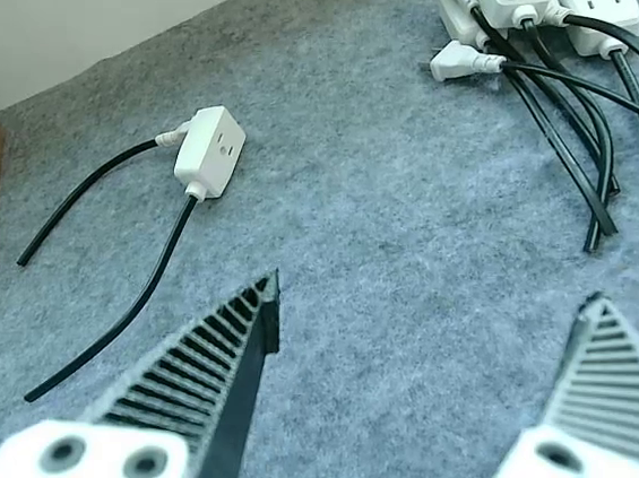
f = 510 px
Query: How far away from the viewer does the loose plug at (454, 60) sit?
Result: I'd say 32 centimeters.
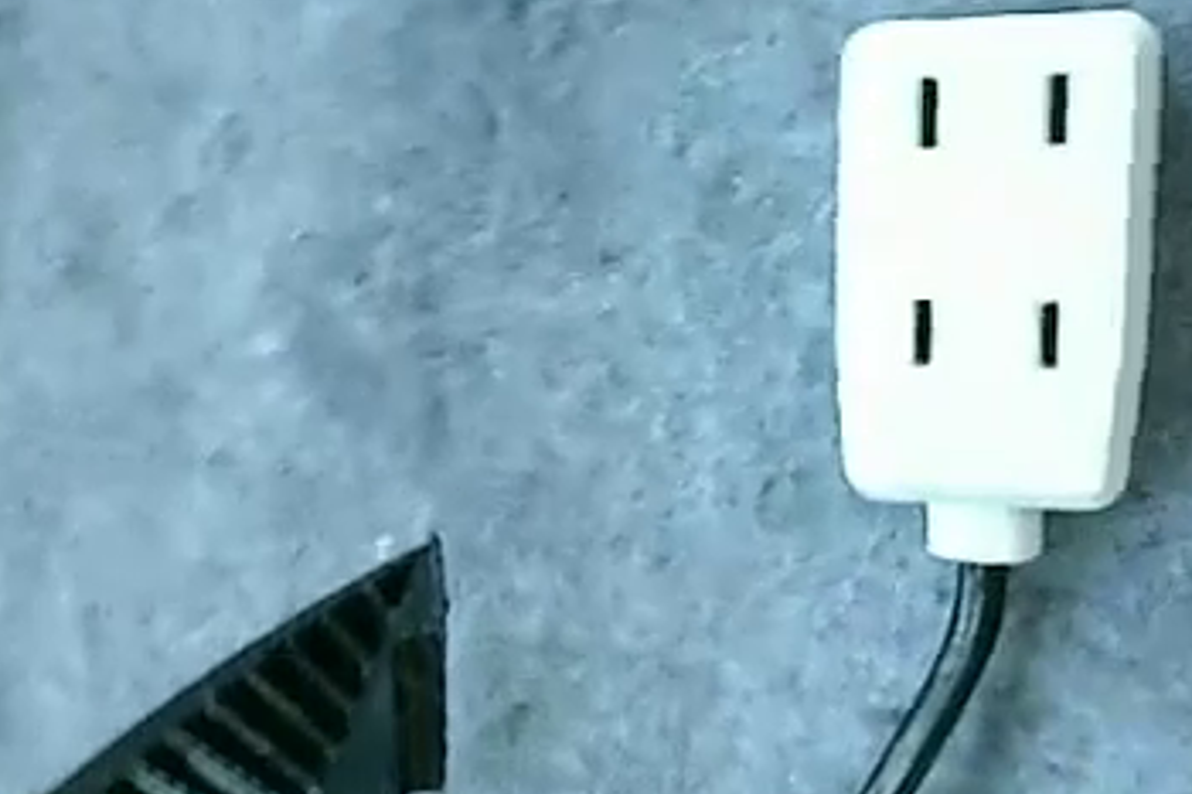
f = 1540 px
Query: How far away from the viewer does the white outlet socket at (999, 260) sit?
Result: I'd say 14 centimeters.
